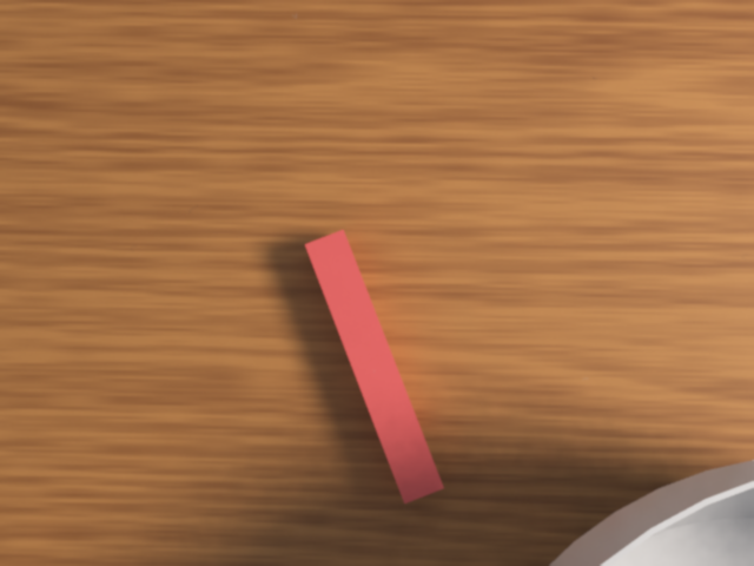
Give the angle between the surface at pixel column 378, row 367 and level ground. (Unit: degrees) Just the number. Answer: 0
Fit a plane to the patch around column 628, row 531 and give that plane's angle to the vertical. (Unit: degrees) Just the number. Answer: 2
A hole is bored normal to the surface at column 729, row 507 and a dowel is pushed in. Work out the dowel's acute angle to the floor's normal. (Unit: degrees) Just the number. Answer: 54
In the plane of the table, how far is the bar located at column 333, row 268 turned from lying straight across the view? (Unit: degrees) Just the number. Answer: 69
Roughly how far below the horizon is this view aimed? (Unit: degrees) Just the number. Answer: 86
